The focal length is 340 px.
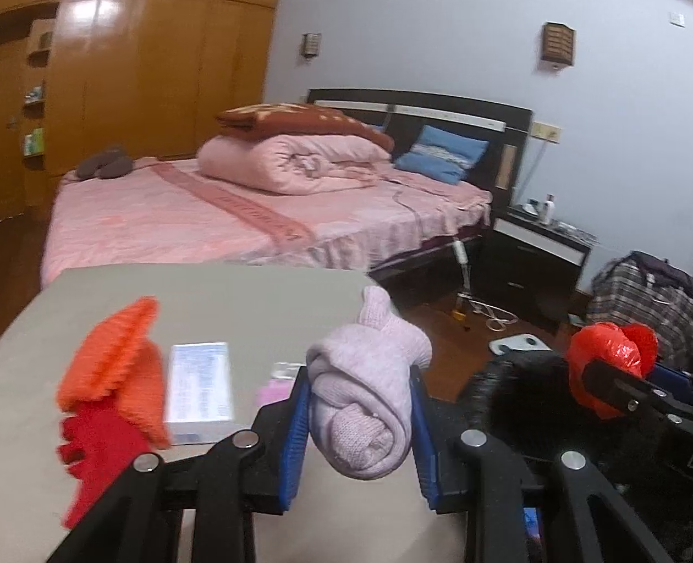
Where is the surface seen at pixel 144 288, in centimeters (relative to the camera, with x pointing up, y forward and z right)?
(-0.9, 43.9, -30.2)

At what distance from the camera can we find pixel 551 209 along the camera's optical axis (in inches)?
52.27

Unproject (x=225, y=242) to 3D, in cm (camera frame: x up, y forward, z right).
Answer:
(9.8, 79.3, -29.9)

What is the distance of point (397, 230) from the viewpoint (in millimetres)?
1195

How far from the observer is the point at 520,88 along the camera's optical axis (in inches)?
58.74

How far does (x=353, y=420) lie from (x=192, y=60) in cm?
353.3

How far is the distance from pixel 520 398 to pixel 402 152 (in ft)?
6.58

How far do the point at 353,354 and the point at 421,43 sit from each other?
243.7 centimetres

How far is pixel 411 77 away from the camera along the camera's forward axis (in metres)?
1.96

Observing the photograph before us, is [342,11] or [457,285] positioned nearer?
[457,285]

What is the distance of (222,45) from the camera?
2579 millimetres

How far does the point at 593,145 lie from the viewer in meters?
1.30

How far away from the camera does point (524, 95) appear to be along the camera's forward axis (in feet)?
4.89

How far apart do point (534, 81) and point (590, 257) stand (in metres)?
1.03

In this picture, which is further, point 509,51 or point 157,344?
point 509,51

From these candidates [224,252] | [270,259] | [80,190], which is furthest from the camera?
[80,190]

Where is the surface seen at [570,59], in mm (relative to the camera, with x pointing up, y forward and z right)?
(1197, 1199, 1177)

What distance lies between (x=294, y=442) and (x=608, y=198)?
191.1cm

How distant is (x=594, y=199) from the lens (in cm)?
138.0

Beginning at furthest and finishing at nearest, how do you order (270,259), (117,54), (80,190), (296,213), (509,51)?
(117,54) > (509,51) > (80,190) > (296,213) > (270,259)

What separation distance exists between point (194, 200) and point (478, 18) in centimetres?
195.7

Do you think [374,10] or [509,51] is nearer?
[509,51]

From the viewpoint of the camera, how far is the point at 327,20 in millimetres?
2321
